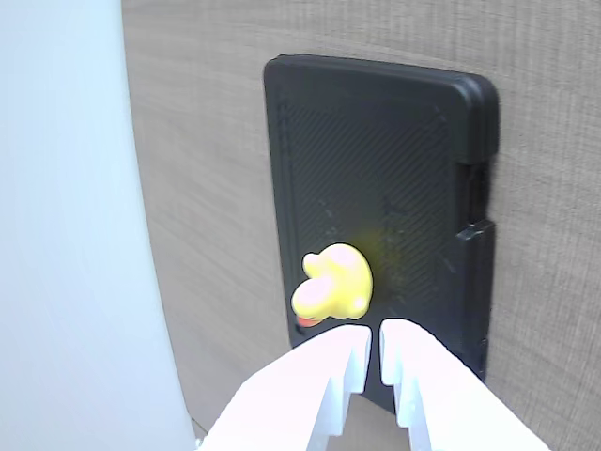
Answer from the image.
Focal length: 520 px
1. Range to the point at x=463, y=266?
The depth is 17.4 cm.
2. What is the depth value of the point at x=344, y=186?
Around 19.8 cm.
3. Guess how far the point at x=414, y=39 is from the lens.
17.5 cm from the camera.
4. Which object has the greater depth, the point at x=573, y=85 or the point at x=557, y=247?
The point at x=557, y=247, by depth.
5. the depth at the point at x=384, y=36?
18.3 cm from the camera.
